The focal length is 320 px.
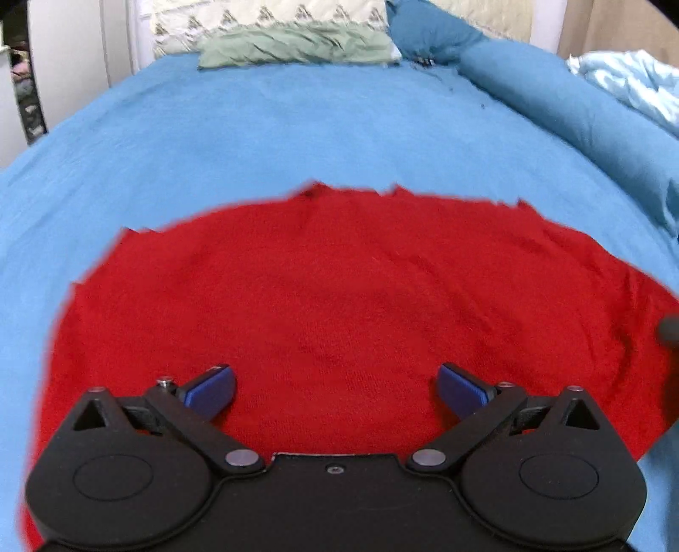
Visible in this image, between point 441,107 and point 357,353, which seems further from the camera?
point 441,107

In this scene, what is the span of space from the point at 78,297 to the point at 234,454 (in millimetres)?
188

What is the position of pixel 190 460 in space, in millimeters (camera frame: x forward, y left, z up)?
(56, 31, -36)

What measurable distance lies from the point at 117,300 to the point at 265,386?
115mm

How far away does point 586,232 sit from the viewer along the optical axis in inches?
10.63

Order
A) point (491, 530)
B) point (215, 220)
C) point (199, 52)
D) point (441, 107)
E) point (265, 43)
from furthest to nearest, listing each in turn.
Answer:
point (199, 52)
point (265, 43)
point (441, 107)
point (215, 220)
point (491, 530)

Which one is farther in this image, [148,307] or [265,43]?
[265,43]

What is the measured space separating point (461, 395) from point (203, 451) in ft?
0.312

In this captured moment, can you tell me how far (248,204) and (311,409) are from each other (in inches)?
6.59

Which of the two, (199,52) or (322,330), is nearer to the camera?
(322,330)

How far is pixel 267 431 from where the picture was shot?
0.421 feet

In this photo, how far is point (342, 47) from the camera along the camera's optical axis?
0.762 meters

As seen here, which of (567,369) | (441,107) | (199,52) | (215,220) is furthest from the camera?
(199,52)

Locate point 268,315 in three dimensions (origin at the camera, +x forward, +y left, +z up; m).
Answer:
(0.171, 0.035, -0.013)

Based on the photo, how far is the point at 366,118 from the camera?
41.1 cm

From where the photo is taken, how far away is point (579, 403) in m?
0.073

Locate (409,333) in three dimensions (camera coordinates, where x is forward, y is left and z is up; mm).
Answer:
(169, -42, -22)

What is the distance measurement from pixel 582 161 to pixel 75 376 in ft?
2.429

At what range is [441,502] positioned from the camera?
4.7cm

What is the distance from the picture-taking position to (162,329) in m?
0.158

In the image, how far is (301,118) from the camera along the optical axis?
1.286ft

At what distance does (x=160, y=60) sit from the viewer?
0.870 meters

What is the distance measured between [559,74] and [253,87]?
2.295 ft
